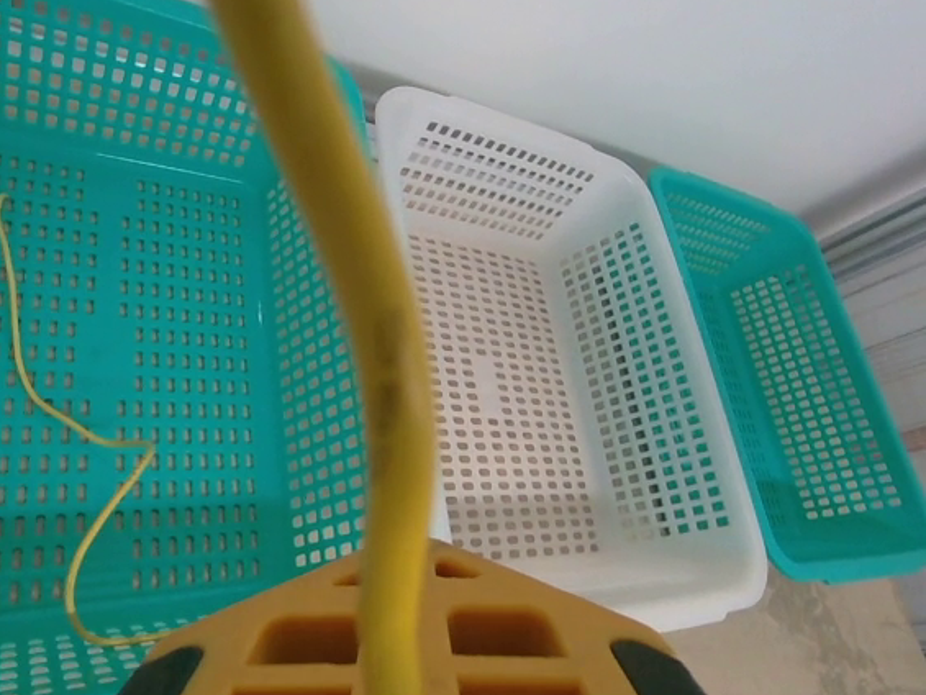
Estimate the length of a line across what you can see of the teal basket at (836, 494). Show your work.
Physical size ≈ 35.0 cm
Opposite edges: (739, 193), (863, 577)
Apparent size = sqrt((863 - 739)^2 + (577 - 193)^2) = 404 px
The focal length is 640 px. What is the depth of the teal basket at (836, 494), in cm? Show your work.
Distance from the camera = focal length * physical size / apparent size = 640 * 35.0 / 404 = 55.4 cm
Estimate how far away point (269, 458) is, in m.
0.383
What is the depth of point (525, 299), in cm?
55.2
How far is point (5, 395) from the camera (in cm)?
32.6
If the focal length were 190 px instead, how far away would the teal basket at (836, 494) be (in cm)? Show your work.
Distance from the camera = focal length * physical size / apparent size = 190 * 35.0 / 404 = 16.5 cm
